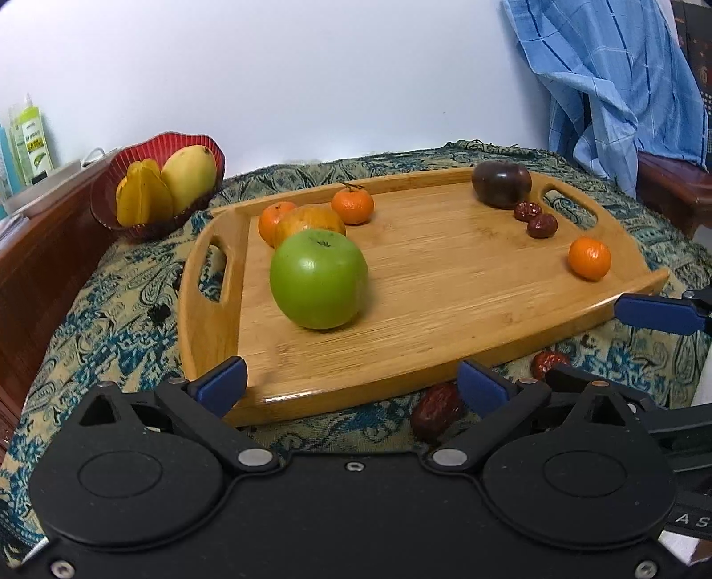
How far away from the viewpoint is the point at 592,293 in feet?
0.68

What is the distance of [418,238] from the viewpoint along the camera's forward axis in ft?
0.94

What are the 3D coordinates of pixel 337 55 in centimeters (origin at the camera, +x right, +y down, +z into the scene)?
(-3.4, -44.5, 55.0)

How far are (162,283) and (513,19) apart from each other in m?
0.80

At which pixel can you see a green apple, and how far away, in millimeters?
(318, 279), 180 millimeters

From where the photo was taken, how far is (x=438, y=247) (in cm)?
27.3

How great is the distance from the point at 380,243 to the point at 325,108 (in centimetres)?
45.9

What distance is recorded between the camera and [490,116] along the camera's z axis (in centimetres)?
67.3

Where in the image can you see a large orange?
(309, 221)

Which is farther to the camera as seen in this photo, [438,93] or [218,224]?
[438,93]

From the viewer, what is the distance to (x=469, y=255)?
26.1cm

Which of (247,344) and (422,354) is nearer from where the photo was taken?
(422,354)

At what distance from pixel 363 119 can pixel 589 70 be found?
0.54 metres

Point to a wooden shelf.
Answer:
(27, 232)

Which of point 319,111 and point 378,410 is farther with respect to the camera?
point 319,111

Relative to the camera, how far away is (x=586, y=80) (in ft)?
1.49

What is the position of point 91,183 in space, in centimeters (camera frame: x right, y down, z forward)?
(-42.6, -15.8, 39.6)

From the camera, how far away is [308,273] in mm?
180

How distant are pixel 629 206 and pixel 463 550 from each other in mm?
537

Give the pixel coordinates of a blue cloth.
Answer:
[614,80]

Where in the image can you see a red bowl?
(129, 178)

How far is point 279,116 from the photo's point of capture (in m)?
0.60

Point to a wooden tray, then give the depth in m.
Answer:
[445, 303], 0.220 m
